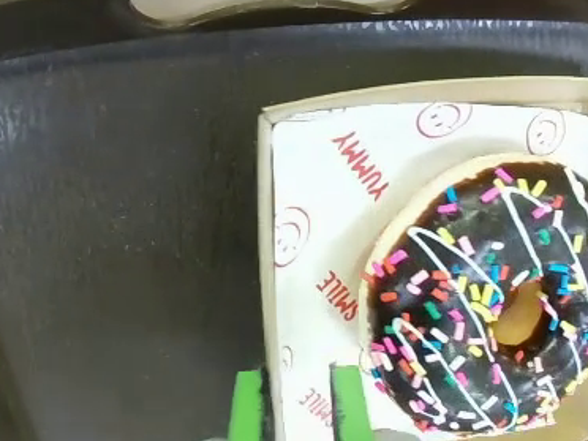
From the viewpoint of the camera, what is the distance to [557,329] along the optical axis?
158mm

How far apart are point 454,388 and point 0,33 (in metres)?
0.174

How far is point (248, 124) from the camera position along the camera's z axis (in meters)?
0.182

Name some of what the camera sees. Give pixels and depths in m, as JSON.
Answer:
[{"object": "sprinkled chocolate donut", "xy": [454, 316], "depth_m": 0.150}, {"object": "box", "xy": [454, 95], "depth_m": 0.143}]

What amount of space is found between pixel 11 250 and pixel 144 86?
79mm

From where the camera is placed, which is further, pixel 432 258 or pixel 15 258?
pixel 15 258

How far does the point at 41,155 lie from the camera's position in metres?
0.180

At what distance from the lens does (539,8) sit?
167mm

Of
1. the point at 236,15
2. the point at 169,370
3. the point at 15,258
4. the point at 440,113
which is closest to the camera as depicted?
the point at 440,113

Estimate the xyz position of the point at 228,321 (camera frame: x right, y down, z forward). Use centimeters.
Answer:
(-2.4, 3.7, 20.7)

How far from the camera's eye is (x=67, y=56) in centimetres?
16.9

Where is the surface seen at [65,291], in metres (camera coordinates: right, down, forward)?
(-0.084, 0.026, 0.198)

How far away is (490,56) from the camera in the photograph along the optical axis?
178 millimetres

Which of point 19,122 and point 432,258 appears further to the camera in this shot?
point 19,122

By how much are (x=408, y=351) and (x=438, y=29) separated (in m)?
0.101

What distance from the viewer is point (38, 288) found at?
0.647ft

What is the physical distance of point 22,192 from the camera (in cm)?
18.4

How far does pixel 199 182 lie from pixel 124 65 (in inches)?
1.80
